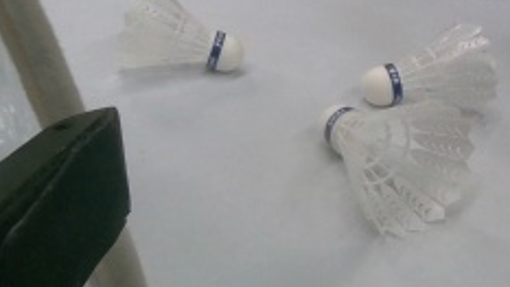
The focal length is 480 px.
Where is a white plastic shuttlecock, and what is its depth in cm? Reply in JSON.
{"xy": [403, 145], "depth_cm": 24.3}
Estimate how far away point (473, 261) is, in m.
0.21
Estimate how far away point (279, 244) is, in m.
0.20
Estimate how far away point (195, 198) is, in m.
0.22
